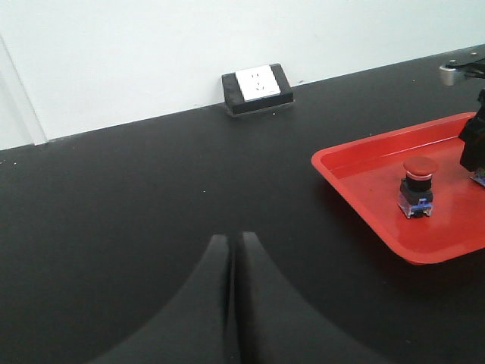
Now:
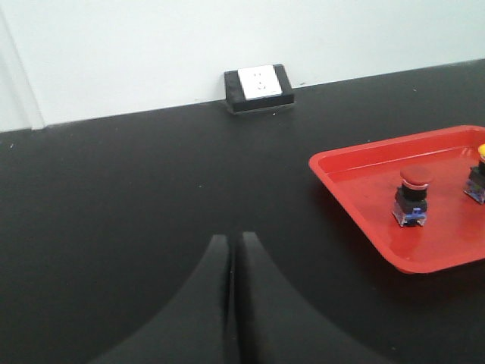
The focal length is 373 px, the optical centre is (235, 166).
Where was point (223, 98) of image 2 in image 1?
[222, 101]
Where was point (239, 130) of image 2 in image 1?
[240, 132]
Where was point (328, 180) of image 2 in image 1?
[331, 176]
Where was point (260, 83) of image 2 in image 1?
[258, 83]
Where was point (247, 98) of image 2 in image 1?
[246, 99]
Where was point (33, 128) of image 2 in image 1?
[36, 144]
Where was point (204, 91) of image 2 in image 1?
[203, 96]
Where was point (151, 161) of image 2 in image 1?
[154, 168]
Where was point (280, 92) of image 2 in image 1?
[278, 91]
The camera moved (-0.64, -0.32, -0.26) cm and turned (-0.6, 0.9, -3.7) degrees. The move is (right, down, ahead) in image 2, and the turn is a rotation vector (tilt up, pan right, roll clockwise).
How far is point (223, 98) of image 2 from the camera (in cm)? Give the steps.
Match in image 1: (222, 101)
Lens distortion: small
Corrected for the turn = (222, 101) rotated by (0.6, -0.9, 3.7) degrees = (220, 96)
Parallax in x = 220 - 223 = -3 px, too small to triangulate
Estimated depth ≈ 92.7 cm
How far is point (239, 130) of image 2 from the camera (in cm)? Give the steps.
Match in image 1: (240, 132)
Lens distortion: small
Corrected for the turn = (240, 132) rotated by (0.6, -0.9, 3.7) degrees = (236, 128)
Parallax in x = 236 - 239 = -3 px, too small to triangulate
Estimated depth ≈ 77.7 cm
